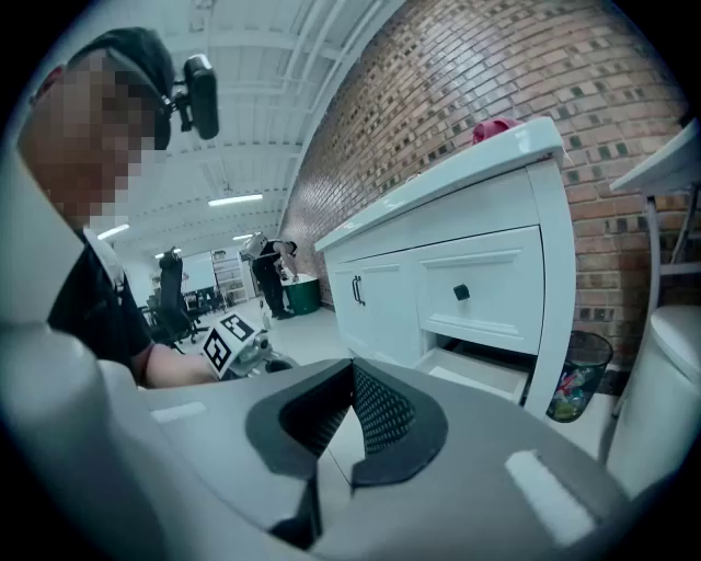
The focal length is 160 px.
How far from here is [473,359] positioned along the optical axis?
334mm

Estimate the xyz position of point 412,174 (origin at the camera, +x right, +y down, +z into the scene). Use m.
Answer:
(0.351, -0.610, 0.846)

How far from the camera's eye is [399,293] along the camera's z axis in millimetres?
488

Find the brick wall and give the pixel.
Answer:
(515,78)

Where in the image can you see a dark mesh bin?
[575, 377]

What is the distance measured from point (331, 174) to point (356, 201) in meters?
0.64

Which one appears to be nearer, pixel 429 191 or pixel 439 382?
pixel 439 382

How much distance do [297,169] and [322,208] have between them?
5.164ft

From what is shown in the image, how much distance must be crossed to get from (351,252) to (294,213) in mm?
3496

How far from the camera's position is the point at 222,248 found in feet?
14.93

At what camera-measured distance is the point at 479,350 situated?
0.53m

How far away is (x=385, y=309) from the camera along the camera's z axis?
56.9 cm

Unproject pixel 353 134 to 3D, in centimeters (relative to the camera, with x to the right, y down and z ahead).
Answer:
(0.7, -127.7, 118.8)

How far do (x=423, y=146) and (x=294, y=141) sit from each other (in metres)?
2.81

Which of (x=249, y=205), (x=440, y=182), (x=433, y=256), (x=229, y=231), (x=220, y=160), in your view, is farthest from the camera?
(x=229, y=231)

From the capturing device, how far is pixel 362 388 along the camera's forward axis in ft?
0.30

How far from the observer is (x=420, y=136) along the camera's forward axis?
71.7 centimetres

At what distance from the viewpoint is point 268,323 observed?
2.10 m

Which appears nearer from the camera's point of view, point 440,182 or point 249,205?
point 440,182
